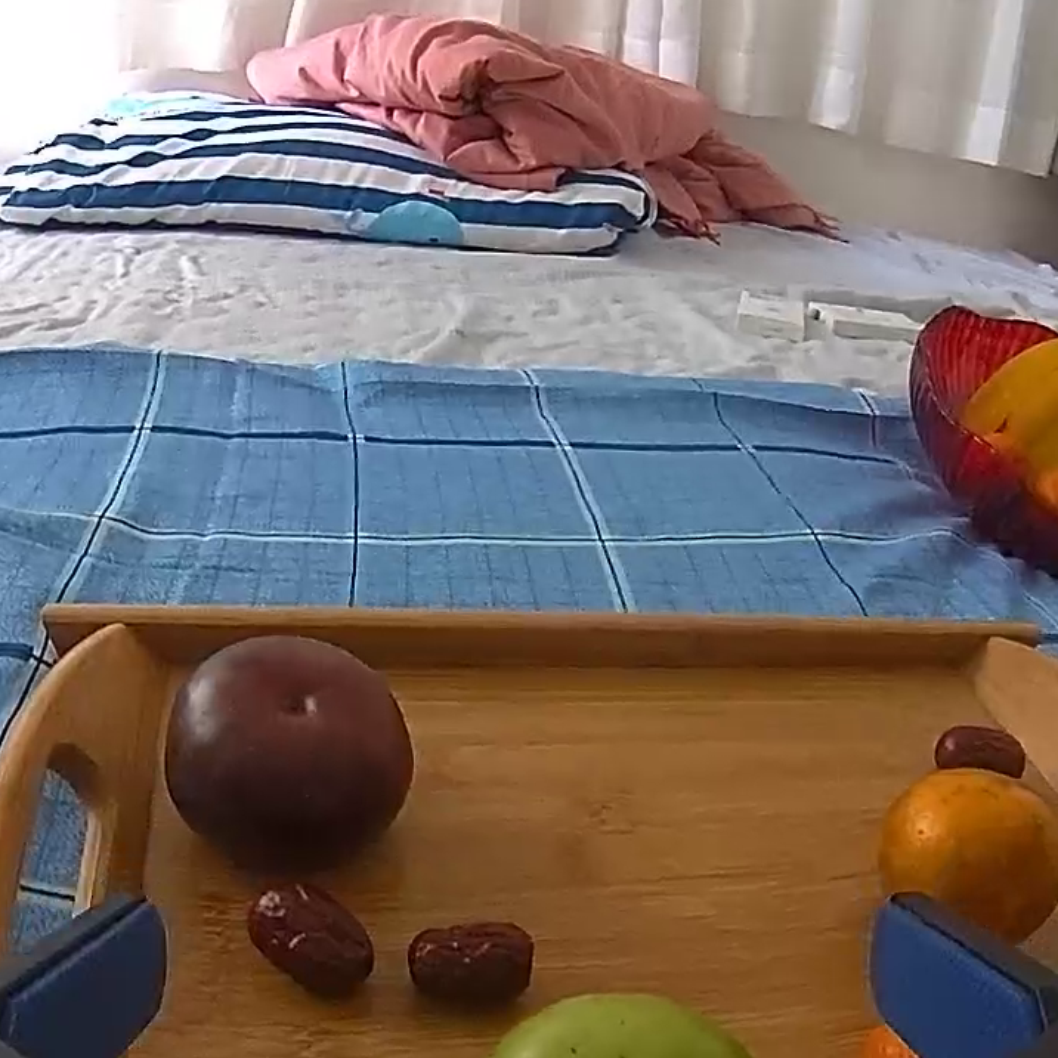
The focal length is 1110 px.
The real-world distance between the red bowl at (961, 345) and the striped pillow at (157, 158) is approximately 83.9 cm.
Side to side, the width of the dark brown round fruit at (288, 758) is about 6.3 cm.
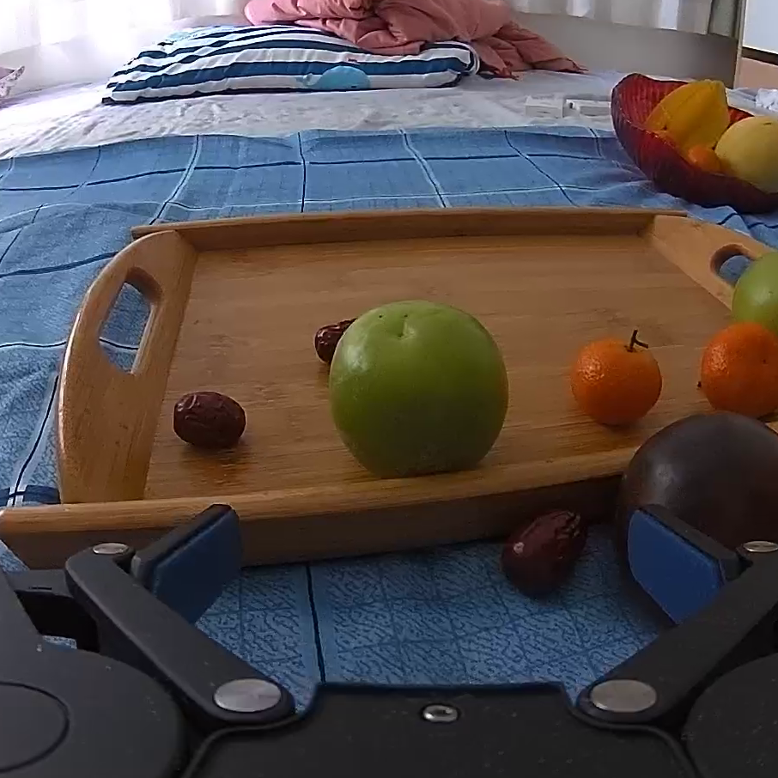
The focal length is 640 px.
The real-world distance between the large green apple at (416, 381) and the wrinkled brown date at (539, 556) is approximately 6.1 cm.
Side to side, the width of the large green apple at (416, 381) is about 5.5 cm.
